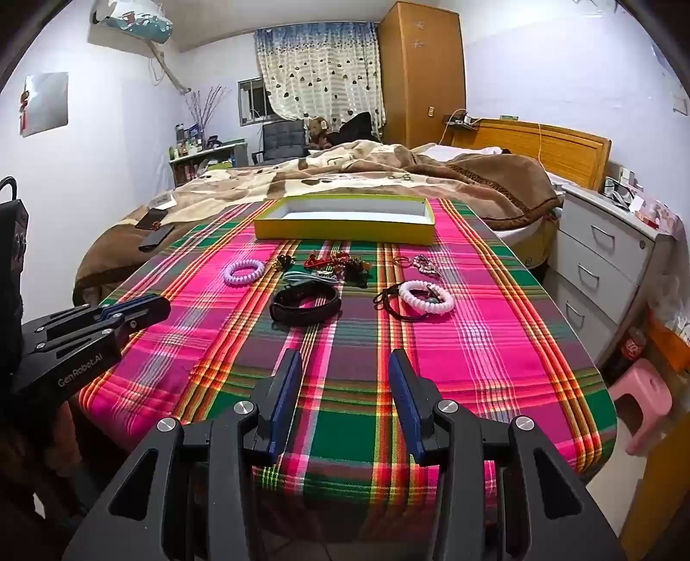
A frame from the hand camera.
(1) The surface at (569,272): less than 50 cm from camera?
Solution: No
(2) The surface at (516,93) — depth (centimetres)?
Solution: 107.6 cm
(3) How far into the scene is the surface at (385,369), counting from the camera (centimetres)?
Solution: 18.8 cm
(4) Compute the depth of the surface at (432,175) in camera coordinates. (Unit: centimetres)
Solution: 112.3 cm
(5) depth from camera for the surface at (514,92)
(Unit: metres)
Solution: 1.092 m
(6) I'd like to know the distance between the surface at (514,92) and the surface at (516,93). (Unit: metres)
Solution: 0.027 m
